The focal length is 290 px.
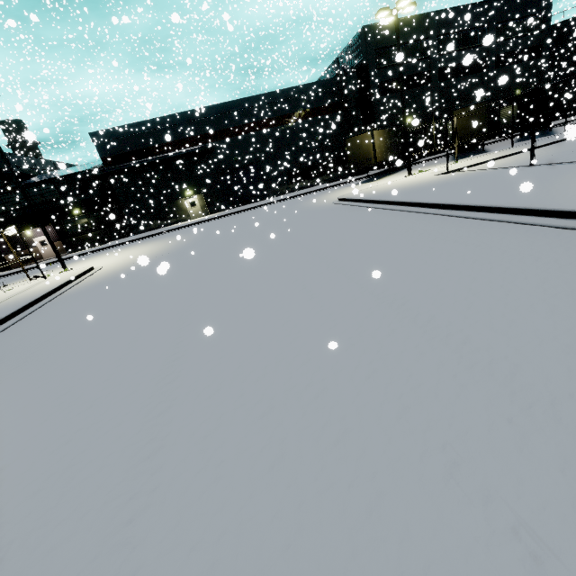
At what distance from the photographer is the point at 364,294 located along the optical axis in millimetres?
5363

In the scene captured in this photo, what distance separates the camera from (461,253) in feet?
20.0

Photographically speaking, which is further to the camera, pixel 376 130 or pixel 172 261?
pixel 376 130

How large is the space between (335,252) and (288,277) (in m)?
1.90

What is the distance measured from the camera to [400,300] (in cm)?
487

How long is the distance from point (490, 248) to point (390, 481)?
5498 mm

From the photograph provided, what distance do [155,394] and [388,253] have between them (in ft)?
19.4

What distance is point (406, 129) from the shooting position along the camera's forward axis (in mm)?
20219

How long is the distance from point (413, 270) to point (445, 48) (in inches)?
1717

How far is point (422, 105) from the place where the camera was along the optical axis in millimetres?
36031

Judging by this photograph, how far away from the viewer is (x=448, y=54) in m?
34.8

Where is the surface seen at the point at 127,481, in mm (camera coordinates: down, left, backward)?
(1918, 1596, -2861)

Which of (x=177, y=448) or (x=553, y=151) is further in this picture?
(x=553, y=151)

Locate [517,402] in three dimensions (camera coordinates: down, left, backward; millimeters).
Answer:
(1043, -2081, -2617)

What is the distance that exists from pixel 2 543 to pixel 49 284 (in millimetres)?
15103

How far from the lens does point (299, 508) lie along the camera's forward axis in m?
2.25

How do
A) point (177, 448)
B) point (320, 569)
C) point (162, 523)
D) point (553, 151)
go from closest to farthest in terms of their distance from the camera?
point (320, 569), point (162, 523), point (177, 448), point (553, 151)

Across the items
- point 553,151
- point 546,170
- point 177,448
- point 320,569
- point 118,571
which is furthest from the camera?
point 553,151

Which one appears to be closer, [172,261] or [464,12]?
[172,261]

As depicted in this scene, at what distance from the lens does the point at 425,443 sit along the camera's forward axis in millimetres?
2471

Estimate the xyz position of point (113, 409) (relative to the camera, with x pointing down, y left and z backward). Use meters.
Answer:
(1.68, 2.40, -3.97)

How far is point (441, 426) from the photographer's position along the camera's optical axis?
258cm

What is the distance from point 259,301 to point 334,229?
6044 mm
